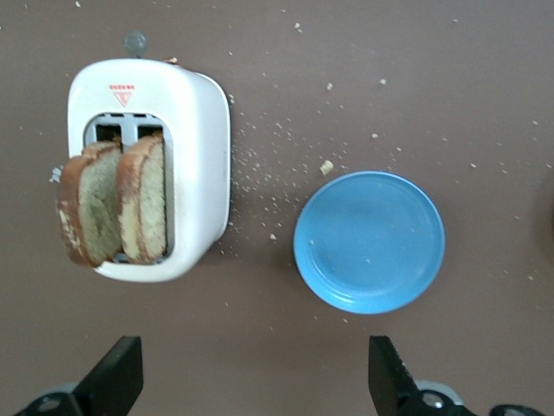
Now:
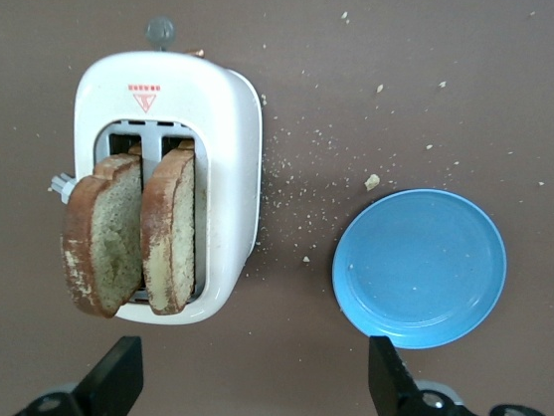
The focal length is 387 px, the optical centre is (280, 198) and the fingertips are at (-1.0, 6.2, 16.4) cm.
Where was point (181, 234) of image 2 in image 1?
[152, 202]
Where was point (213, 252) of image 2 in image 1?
[180, 218]
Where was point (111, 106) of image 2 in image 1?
[97, 103]
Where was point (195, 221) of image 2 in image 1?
[165, 194]
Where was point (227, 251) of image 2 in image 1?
[192, 218]
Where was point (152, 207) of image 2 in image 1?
[124, 174]
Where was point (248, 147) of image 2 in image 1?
[212, 136]
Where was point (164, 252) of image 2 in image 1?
[133, 208]
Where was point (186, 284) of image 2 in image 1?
[157, 242]
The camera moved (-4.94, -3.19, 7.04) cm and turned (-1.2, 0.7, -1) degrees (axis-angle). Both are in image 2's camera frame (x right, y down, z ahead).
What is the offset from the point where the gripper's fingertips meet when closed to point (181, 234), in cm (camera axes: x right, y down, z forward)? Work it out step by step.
Same point in image 1: (152, 202)
Lens distortion: small
With the camera's turn undone = (152, 202) rotated by (1.2, -0.7, 1) degrees = (147, 192)
Parallax in y = 192 - 234 = -42 px
Pixels from centre = 192 - 198 = -6 px
Depth = (focal length * move down - pixels from centre * move ahead) / parallax = (387 * (-3.19) - (-6) * 7.04) / (-42) = (-1234.53 - (-42.24)) / (-42) = -1192.29 / (-42) = 28.4 cm
Right of the camera = (x - centre x) * depth / focal length = (181 - 280) * 28.4 / 387 = -7.3 cm
Down from the camera = (y - centre y) * depth / focal length = (234 - 198) * 28.4 / 387 = 2.6 cm
Offset = (right, down, depth) - fingertips = (-7.3, 2.6, 28.4) - (-1.0, 6.2, 16.4) = (-6.3, -3.6, 12.0) cm
Is that point where the fingertips would close? no
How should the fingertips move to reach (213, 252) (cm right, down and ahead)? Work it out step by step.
Same point in image 1: (180, 218)
Lens distortion: small
With the camera's turn undone = (180, 218) rotated by (1.2, -0.7, 1) degrees = (175, 208)
Parallax in y = 208 - 252 = -44 px
Pixels from centre = 208 - 198 = 10 px
Depth = (focal length * move down - pixels from centre * move ahead) / parallax = (387 * (-3.19) - 10 * 7.04) / (-44) = (-1234.53 - 70.4) / (-44) = -1304.93 / (-44) = 29.7 cm
Right of the camera = (x - centre x) * depth / focal length = (213 - 280) * 29.7 / 387 = -5.1 cm
Down from the camera = (y - centre y) * depth / focal length = (252 - 198) * 29.7 / 387 = 4.1 cm
Offset = (right, down, depth) - fingertips = (-5.1, 4.1, 29.7) - (-1.0, 6.2, 16.4) = (-4.1, -2.1, 13.3) cm
Is that point where the fingertips would close? no
